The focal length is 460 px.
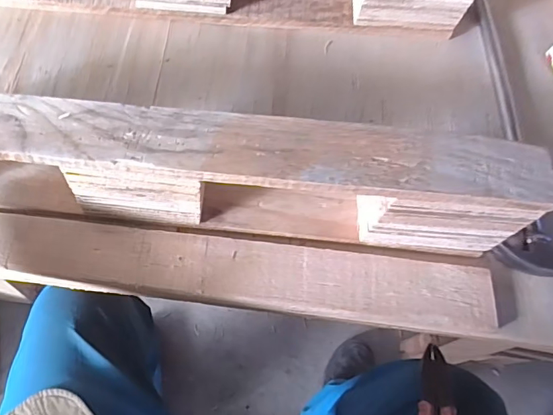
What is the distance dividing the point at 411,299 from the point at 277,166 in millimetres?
188

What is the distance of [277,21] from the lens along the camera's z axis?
598 millimetres

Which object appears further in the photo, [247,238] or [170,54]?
[170,54]

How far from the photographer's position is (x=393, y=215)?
0.42 metres

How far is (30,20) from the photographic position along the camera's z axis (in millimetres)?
559

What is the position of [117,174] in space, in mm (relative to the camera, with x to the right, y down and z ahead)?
(-132, -27, 368)

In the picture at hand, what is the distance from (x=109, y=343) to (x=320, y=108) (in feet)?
1.20

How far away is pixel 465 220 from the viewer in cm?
42.6

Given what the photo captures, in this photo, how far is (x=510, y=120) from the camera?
567 mm

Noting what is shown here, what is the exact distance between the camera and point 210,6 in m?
0.57

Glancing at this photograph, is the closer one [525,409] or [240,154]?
[240,154]

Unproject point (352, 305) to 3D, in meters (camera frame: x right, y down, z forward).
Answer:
(0.067, 0.090, 0.445)

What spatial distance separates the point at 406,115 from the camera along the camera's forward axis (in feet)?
1.86

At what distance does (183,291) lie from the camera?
426 mm

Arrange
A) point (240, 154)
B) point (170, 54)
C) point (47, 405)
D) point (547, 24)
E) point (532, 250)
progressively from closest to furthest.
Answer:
point (240, 154) < point (47, 405) < point (532, 250) < point (170, 54) < point (547, 24)

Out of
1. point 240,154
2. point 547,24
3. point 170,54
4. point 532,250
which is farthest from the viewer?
point 547,24

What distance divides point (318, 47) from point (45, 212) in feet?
1.26

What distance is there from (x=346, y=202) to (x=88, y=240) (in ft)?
0.86

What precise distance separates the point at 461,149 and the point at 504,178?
0.122ft

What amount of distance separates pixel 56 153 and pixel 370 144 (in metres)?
0.25

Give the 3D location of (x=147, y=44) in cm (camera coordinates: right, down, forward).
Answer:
(-16.3, -20.6, 56.5)

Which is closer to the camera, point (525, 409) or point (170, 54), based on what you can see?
point (170, 54)

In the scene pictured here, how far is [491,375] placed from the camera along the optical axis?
1107mm
